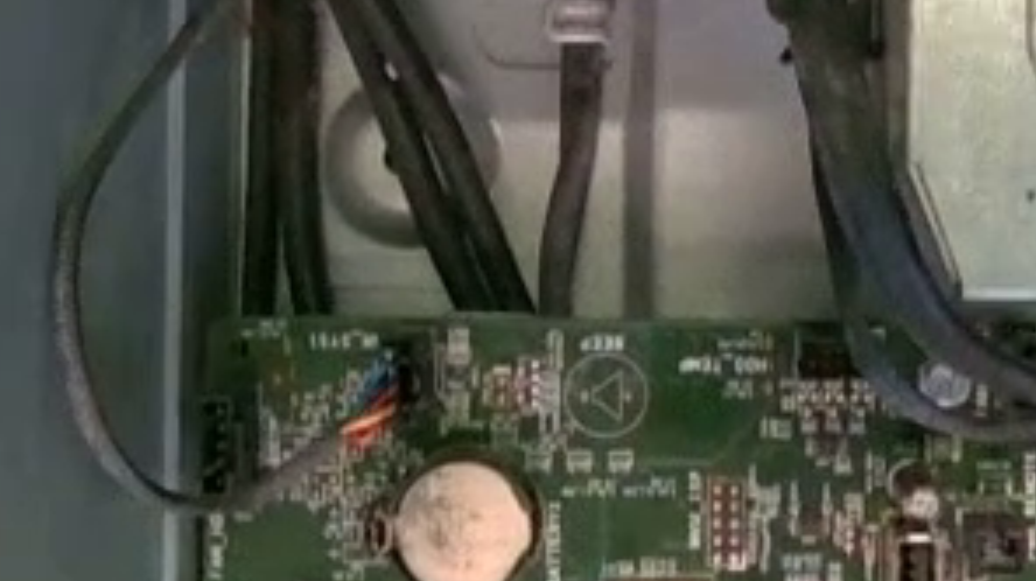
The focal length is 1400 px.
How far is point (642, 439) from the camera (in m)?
0.21
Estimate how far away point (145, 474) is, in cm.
19.2
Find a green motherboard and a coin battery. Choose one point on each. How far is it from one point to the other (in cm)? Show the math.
Green motherboard: pixel (663, 481), depth ≈ 20.7 cm
Coin battery: pixel (453, 526), depth ≈ 20.1 cm
Gap in the image plane ≈ 3.1 cm
Depth gap = 20.7 - 20.1 = 0.6 cm
Straight-line distance = √(gap in the image plane² + depth gap²) = √(3.1² + 0.6²) = 3.2 cm
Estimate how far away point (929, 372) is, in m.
0.20
